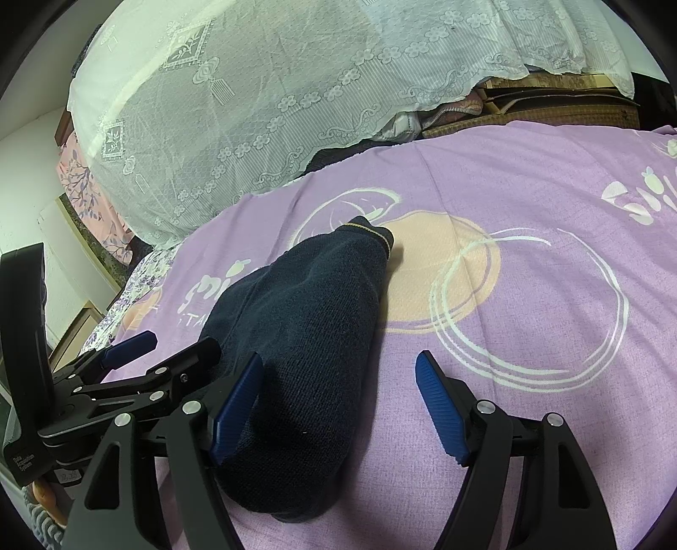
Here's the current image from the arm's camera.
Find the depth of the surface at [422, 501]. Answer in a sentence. The surface at [422, 501] appears at a camera distance of 79 millimetres.
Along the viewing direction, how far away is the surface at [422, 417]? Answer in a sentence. The photo places the surface at [422, 417] at a depth of 113 millimetres.
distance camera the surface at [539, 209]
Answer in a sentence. The camera sees the surface at [539, 209] at a depth of 184 millimetres.
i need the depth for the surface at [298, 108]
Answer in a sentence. In this image, the depth of the surface at [298, 108] is roughly 519 millimetres.
